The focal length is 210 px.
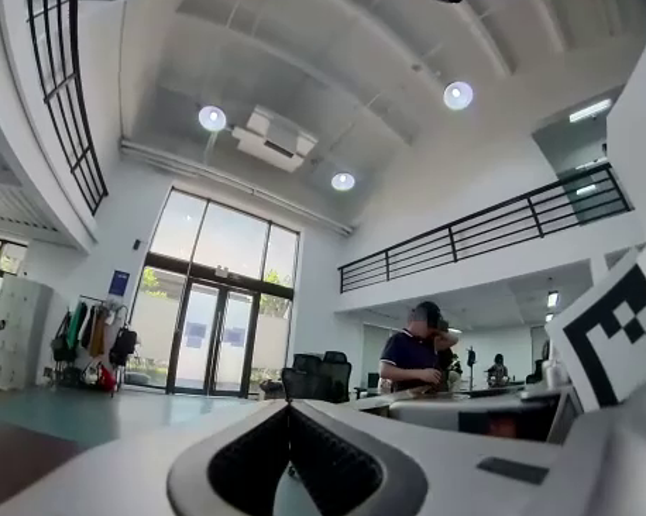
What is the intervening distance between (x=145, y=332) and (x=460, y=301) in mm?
6332

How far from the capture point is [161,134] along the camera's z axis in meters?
3.961

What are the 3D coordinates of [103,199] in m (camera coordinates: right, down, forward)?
(-4.236, -1.409, 2.956)

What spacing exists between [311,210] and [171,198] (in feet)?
11.261

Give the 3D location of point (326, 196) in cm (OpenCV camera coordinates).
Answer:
(12.8, -189.5, 664.2)

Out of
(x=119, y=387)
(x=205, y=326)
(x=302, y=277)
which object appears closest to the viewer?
(x=119, y=387)

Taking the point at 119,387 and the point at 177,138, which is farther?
the point at 177,138

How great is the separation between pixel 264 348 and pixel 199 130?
17.593 feet

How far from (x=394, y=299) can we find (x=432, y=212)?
201.4 cm

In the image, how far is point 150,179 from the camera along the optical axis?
373.6 centimetres

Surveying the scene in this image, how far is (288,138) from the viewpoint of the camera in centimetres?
403.2

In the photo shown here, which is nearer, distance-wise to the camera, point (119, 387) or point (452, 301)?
point (119, 387)

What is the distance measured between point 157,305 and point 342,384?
145.67 inches

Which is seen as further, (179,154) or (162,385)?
(179,154)

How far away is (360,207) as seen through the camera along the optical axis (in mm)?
6289

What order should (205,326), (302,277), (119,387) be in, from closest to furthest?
1. (119,387)
2. (205,326)
3. (302,277)

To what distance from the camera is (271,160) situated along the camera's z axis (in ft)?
15.242

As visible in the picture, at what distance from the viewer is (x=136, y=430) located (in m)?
1.269

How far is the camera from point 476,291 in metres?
3.530

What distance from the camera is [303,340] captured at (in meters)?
4.803

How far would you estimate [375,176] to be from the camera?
19.782 feet

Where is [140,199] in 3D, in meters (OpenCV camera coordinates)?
(-3.672, -1.388, 3.478)

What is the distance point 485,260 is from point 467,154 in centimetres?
228.0
